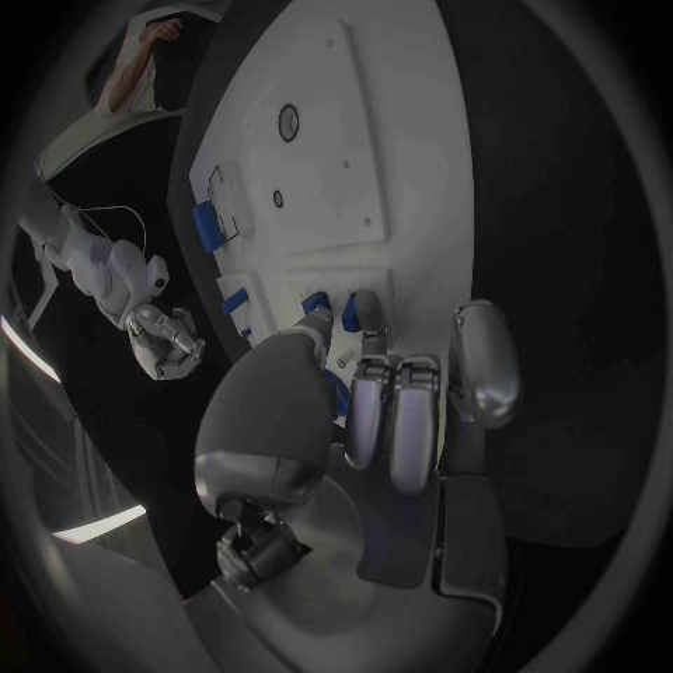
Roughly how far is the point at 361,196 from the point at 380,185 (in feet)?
0.042

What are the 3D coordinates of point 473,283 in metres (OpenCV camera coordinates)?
(0.081, -0.026, 0.097)

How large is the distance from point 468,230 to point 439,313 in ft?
0.154

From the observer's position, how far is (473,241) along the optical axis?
0.270 feet

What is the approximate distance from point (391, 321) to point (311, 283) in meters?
0.074

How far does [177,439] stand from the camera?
2.347ft

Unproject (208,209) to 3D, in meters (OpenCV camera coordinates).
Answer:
(-0.186, -0.144, 0.207)

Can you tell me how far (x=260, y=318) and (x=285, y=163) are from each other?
18.1 centimetres

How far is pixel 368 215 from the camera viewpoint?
104 mm

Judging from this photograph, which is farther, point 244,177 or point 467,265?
point 244,177

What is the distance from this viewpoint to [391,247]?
114 mm

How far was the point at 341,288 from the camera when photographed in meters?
0.144

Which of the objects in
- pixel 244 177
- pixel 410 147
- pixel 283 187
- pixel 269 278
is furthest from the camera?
pixel 269 278

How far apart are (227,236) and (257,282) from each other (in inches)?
2.41

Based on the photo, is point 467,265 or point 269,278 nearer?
point 467,265

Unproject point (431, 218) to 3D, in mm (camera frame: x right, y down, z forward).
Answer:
(50, -53, 90)

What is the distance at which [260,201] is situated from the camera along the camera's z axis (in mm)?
163

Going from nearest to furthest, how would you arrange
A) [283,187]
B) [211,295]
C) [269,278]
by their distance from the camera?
1. [283,187]
2. [269,278]
3. [211,295]

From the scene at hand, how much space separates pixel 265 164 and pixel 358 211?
0.306ft

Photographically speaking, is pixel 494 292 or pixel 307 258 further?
pixel 307 258

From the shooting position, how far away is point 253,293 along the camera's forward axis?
236mm

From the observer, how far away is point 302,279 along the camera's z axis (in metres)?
0.167

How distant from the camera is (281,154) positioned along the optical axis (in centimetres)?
11.4
